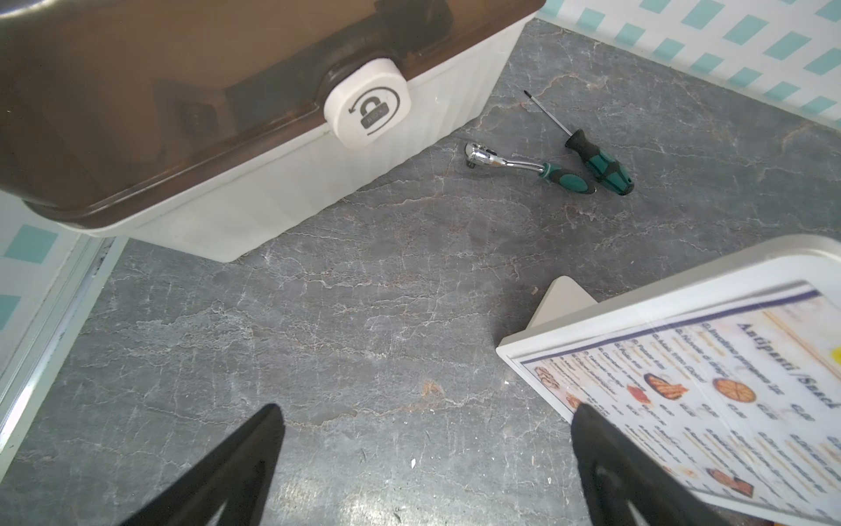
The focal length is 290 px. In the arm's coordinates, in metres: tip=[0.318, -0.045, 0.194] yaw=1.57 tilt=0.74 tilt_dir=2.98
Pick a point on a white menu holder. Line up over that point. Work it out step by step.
White menu holder: pixel (705, 358)
Spot straight below the gripper: (395, 367)
Offset right in the picture ≈ 0.142 m
Offset up in the picture ≈ 0.015 m
Picture right, in the arm's axes = (cos(yaw), sin(yaw)) = (cos(1.57), sin(1.57)) = (0.001, 1.000)
Picture up, in the arm's axes = (-sin(yaw), cos(yaw)) = (-1.000, 0.001)
Move = offset right × picture right + offset up × picture up = 0.142 × (0.001, 1.000) + 0.015 × (-1.000, 0.001) = (-0.015, 0.142) m
New position = tip + move = (0.318, -0.045) + (-0.015, 0.142) = (0.303, 0.097) m
Distance to move = √((-0.015)² + 0.142²) = 0.143 m
Already lined up (within 0.02 m)? 0.143 ≥ 0.02, so no
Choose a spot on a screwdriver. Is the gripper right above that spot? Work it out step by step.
Screwdriver: pixel (611, 174)
Spot straight below the gripper: (395, 367)
Offset right in the picture ≈ 0.232 m
Offset up in the picture ≈ 0.187 m
Picture right, in the arm's axes = (cos(yaw), sin(yaw)) = (cos(1.57), sin(1.57)) = (0.001, 1.000)
Picture up, in the arm's axes = (-sin(yaw), cos(yaw)) = (-1.000, 0.001)
Move = offset right × picture right + offset up × picture up = 0.232 × (0.001, 1.000) + 0.187 × (-1.000, 0.001) = (-0.187, 0.232) m
New position = tip + move = (0.318, -0.045) + (-0.187, 0.232) = (0.131, 0.187) m
Distance to move = √((-0.187)² + 0.232²) = 0.298 m
Lined up (within 0.02 m)? 0.298 ≥ 0.02, so no
